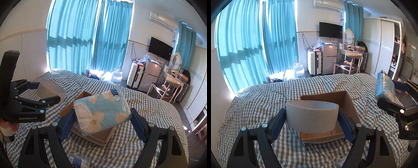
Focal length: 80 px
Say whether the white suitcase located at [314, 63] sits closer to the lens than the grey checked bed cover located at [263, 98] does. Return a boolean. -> False
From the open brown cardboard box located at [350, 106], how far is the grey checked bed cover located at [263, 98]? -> ~19.6 inches.
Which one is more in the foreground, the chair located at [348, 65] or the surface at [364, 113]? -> The surface at [364, 113].
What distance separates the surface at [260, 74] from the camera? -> ~54.7 inches.
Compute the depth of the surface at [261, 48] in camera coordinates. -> ~58.9 inches.
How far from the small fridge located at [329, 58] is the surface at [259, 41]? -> ~70.7 inches.
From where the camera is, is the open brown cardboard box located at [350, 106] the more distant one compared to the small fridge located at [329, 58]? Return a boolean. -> False
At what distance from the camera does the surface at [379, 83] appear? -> ~3.9 inches.
